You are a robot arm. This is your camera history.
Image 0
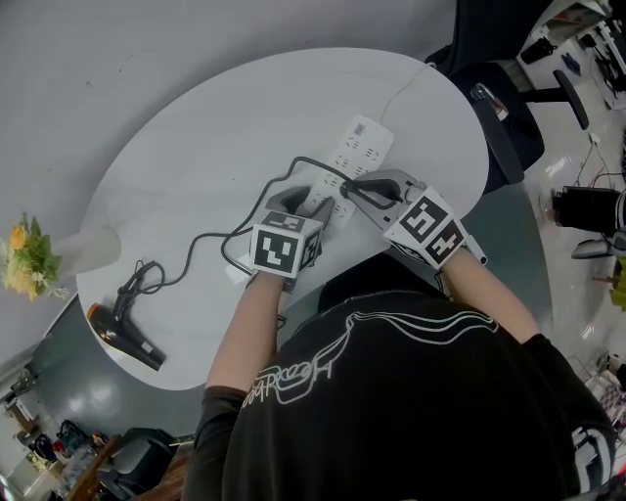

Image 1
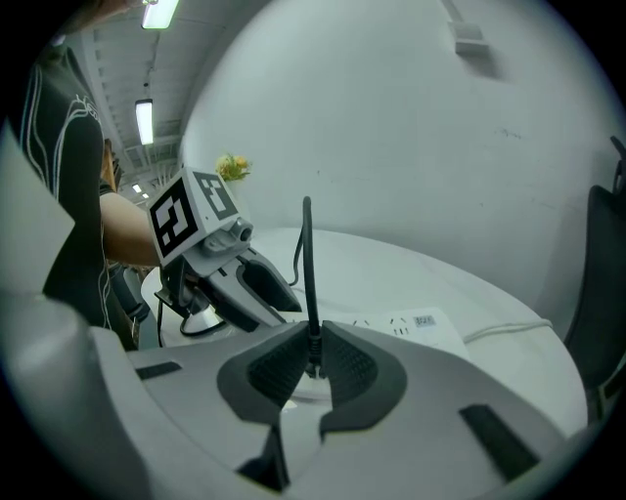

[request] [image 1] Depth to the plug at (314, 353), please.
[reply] Approx. 0.101 m
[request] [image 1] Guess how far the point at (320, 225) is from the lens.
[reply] Approx. 0.596 m
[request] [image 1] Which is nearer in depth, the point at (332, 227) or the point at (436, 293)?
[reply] The point at (436, 293)
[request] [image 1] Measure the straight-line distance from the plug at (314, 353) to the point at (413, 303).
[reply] Approx. 0.190 m
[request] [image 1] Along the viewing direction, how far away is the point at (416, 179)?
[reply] Approx. 0.326 m
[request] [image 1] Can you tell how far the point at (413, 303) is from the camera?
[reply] Approx. 0.203 m
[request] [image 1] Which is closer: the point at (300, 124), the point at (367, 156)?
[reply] The point at (367, 156)
